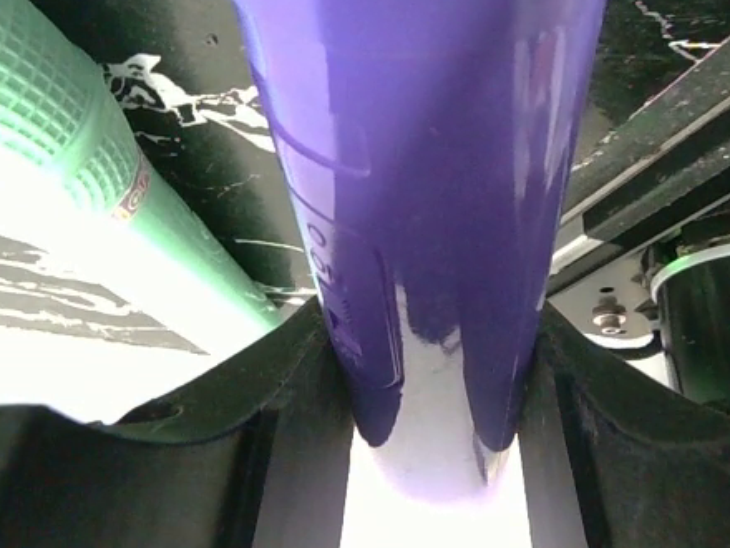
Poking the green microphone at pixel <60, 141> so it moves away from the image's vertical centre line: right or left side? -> right
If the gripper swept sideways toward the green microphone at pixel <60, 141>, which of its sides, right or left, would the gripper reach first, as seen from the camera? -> right
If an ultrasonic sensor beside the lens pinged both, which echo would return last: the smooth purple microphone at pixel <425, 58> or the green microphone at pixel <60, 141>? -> the green microphone
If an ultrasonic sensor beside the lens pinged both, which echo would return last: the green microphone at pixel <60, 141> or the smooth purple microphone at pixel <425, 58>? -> the green microphone
